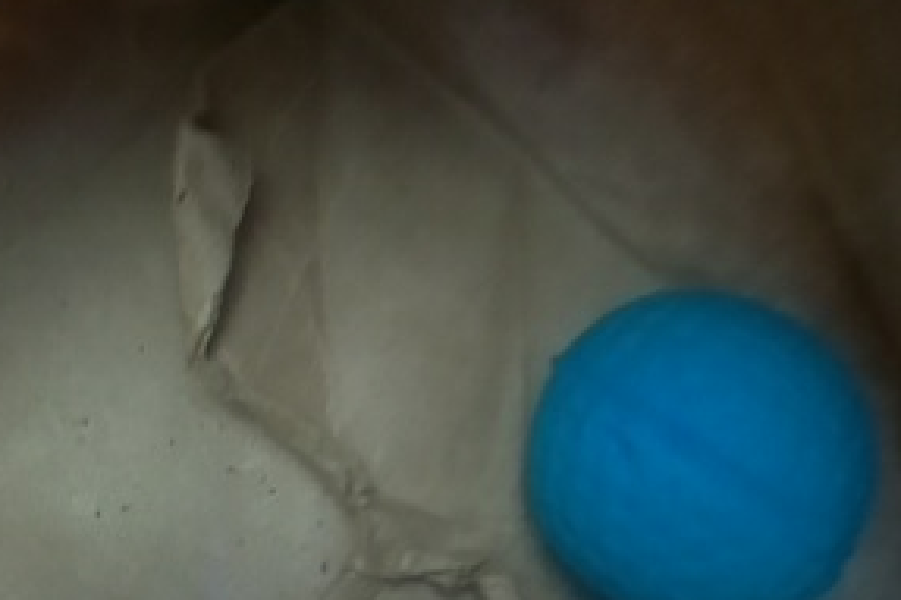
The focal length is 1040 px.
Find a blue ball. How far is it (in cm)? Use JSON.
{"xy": [704, 438], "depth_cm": 11.8}
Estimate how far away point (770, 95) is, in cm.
12.6
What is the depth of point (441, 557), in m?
0.141
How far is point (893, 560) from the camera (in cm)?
14.0
